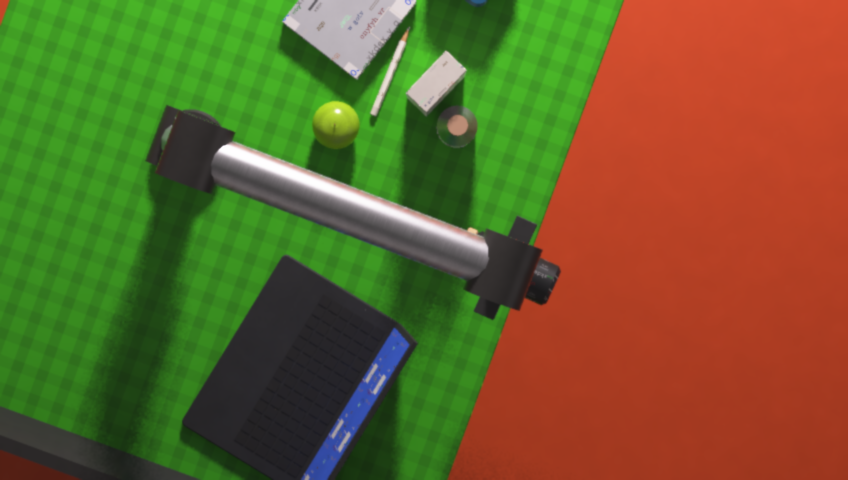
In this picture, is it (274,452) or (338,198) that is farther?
(274,452)

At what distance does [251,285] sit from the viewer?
3358mm

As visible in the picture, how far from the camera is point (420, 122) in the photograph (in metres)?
3.35

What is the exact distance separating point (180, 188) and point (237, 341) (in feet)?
0.83

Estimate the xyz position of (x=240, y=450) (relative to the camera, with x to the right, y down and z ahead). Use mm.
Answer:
(-283, 324, 3351)

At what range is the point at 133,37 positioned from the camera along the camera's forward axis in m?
3.35

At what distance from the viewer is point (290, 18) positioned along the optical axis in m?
3.32

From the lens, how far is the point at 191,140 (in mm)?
2849

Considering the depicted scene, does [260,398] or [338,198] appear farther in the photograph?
[260,398]

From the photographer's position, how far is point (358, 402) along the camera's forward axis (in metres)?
3.27

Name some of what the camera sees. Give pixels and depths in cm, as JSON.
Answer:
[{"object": "pencil", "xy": [389, 74], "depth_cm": 334.1}]

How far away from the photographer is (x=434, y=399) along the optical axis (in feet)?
11.03

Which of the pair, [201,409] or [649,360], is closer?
[201,409]

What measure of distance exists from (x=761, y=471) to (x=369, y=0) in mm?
1370

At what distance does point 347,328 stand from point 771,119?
1.17 m

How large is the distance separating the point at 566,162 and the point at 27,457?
1403 mm

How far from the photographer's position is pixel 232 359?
10.985ft

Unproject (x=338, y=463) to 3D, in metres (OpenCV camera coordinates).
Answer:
(-0.124, 0.325, 3.166)
